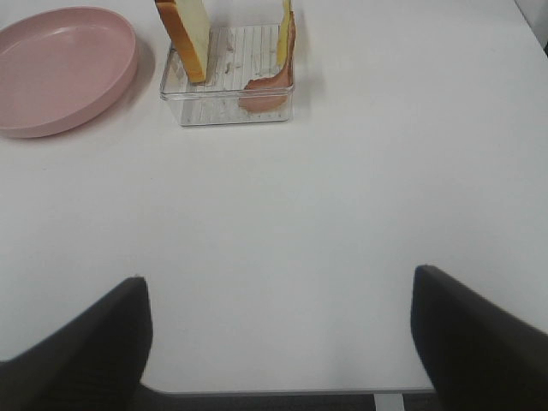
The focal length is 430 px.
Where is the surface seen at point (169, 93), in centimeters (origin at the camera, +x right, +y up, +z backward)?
(-10.0, 9.3, -41.1)

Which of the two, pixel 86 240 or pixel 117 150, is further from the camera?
pixel 117 150

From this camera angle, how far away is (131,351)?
0.10m

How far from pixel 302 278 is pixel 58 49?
43.0 cm

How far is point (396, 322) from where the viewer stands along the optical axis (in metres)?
0.32

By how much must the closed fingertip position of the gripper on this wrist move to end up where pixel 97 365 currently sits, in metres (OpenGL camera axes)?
(-0.036, -0.004, 0.033)

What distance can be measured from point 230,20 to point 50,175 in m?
0.29

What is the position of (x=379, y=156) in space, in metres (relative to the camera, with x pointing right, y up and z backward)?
(0.102, 0.033, -0.412)

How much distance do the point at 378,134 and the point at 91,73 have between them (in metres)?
0.34

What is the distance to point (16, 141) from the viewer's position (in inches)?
17.98

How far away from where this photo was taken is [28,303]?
13.83 inches

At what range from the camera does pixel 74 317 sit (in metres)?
0.34

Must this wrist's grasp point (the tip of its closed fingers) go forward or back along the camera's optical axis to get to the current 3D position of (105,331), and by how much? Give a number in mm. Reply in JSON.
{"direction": "back", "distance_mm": 29}

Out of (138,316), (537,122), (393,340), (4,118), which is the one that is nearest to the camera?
(138,316)

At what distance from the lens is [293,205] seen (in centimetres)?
38.7

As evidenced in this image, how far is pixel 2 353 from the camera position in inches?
12.97

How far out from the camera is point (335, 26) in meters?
0.53

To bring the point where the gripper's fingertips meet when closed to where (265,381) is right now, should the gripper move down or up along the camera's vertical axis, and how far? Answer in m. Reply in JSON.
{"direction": "down", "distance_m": 0.104}

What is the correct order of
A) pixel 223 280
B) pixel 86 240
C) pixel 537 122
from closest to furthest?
pixel 223 280 < pixel 86 240 < pixel 537 122

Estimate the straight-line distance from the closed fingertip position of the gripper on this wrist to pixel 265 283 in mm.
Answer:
230

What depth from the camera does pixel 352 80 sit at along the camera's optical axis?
0.48 m

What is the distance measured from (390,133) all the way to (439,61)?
124mm

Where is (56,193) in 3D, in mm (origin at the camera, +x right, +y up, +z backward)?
(-208, -3, -414)

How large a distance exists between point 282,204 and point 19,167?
272mm

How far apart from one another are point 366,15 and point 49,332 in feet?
1.59

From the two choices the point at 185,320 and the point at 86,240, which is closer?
the point at 185,320

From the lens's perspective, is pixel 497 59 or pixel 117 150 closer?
pixel 117 150
